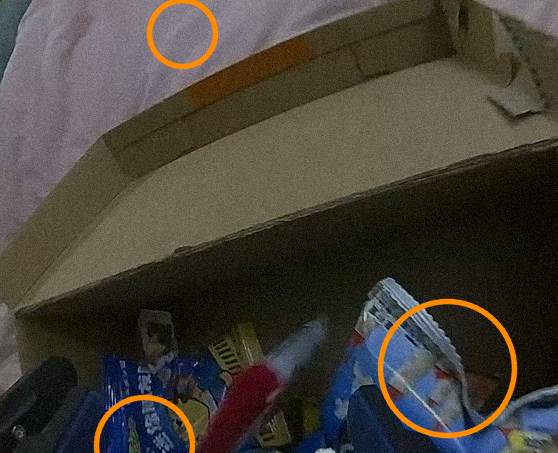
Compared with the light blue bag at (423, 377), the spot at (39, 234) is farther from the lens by 4.6 inches.
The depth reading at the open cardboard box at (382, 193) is 5.6 inches.
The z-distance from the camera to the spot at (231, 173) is 9.1 inches.
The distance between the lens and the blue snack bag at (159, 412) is 8.4 inches.
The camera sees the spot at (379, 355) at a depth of 5.4 inches.
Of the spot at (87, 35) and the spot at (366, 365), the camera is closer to the spot at (366, 365).
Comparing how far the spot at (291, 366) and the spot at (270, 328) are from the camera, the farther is the spot at (270, 328).
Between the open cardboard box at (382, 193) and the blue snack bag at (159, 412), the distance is 6.5 inches.
